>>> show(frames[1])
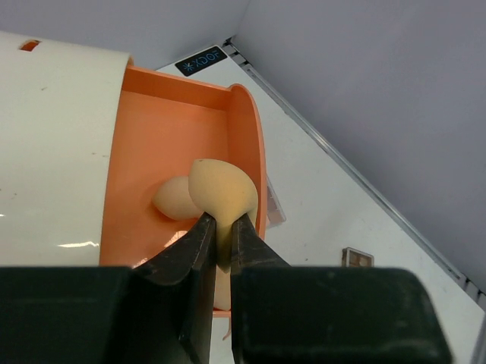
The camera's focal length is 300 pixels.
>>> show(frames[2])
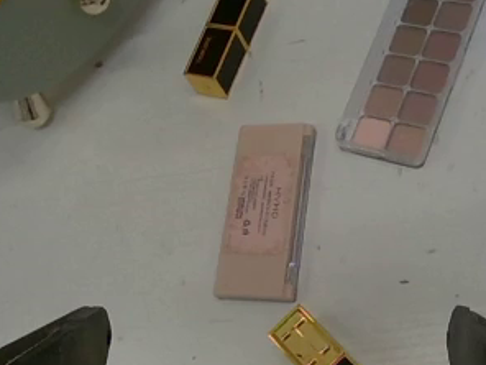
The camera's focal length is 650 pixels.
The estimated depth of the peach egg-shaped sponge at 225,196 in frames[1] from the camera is 138 mm.
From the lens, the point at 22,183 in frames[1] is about 139 mm away.
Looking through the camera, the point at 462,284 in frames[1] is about 549 mm away.
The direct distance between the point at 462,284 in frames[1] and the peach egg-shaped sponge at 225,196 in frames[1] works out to 619 mm.
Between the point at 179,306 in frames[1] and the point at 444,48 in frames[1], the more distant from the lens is the point at 444,48 in frames[1].
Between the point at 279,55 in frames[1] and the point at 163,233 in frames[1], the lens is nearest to the point at 163,233 in frames[1].
